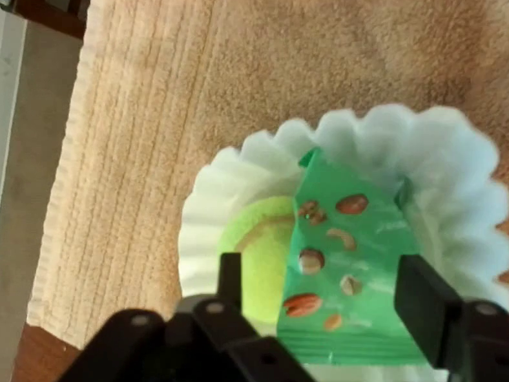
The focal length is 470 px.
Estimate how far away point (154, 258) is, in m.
0.309
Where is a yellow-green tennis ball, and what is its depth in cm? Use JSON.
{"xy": [257, 233], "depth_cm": 21.8}
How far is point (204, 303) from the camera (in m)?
0.125
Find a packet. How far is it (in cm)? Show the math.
Pixel: (340, 328)
Edge pixels: (351, 170), (351, 364)
Size in the image = 364 - 170 = 194 px
Real size ≈ 7.7 cm
Depth = focal length × real size / size in the image = 470 × 7.7 / 194 = 18.7 cm
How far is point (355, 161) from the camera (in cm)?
19.8
